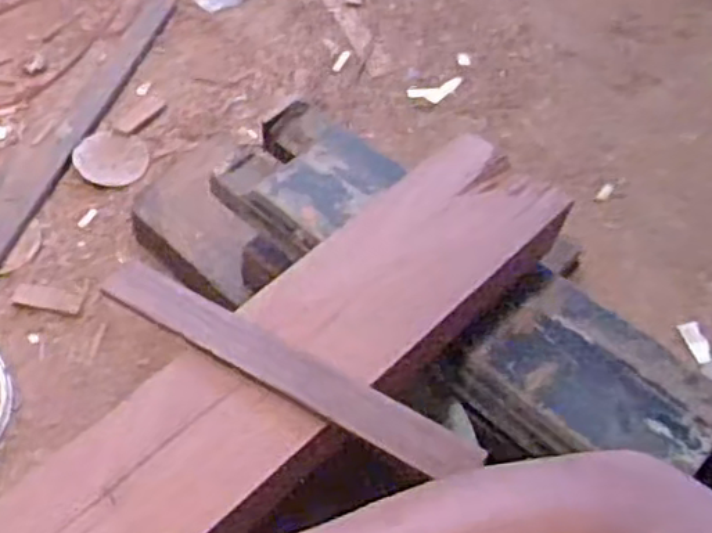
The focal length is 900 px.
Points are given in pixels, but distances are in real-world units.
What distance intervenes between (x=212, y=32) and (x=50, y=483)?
0.802m

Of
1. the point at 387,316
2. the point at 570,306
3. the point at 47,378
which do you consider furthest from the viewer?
the point at 47,378

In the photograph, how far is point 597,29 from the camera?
4.254ft

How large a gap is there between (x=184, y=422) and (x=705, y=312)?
2.306 ft

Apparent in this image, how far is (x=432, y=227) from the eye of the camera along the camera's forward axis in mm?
703

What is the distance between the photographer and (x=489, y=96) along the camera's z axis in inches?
46.53

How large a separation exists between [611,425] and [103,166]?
654 millimetres

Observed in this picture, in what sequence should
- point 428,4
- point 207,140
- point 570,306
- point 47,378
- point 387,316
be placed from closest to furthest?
point 387,316 < point 570,306 < point 47,378 < point 207,140 < point 428,4

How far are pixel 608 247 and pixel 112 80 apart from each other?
25.64 inches

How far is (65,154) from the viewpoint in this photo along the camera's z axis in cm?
106.2

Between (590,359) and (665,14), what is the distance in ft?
2.226

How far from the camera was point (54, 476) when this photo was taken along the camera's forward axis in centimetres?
55.1

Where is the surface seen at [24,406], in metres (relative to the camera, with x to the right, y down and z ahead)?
(-0.338, 0.143, 0.880)

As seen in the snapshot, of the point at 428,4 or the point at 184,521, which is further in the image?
the point at 428,4

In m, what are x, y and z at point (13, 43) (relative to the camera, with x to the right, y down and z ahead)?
(-0.472, -0.309, 1.185)

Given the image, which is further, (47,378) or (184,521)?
(47,378)

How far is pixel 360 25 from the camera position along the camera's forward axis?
1267mm

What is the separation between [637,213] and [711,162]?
0.136 metres

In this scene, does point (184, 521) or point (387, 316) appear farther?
point (387, 316)

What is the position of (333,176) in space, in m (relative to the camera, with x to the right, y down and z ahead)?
(-0.023, -0.082, 0.818)

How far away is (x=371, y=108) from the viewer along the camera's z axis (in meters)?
1.162

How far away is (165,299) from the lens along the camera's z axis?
0.629 metres

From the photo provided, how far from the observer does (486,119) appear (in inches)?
45.77
